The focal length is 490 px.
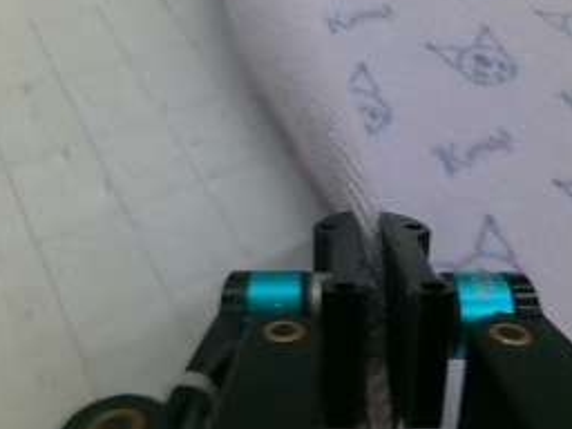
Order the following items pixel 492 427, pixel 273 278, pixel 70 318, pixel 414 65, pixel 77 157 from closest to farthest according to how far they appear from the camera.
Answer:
1. pixel 492 427
2. pixel 273 278
3. pixel 70 318
4. pixel 77 157
5. pixel 414 65

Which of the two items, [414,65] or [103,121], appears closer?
[103,121]

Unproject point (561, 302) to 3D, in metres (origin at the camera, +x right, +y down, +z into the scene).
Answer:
(0.060, 0.019, 0.101)

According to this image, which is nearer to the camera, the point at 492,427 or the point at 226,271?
the point at 492,427

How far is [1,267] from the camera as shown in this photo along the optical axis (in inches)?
4.24

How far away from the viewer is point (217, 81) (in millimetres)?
145

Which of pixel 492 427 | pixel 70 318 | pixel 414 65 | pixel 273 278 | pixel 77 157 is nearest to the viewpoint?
pixel 492 427

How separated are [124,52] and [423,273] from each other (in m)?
0.114

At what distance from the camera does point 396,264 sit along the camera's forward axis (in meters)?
0.081

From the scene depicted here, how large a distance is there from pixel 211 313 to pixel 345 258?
3.8 cm

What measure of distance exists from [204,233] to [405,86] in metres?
0.076

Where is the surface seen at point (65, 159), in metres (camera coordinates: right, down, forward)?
(-0.054, -0.013, 0.124)

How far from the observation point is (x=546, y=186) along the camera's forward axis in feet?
0.414

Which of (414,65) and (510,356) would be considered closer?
(510,356)

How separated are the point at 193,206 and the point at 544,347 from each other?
8.4 centimetres

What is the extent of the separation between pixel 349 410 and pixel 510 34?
0.152 meters

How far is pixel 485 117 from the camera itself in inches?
5.58

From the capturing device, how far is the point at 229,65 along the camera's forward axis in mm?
146

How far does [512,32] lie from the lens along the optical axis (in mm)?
172

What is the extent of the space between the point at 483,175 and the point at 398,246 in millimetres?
53

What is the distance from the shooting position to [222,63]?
14.8 cm

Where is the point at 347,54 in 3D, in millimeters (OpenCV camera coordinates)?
(19, -49, 151)

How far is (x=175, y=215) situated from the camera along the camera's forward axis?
119 mm
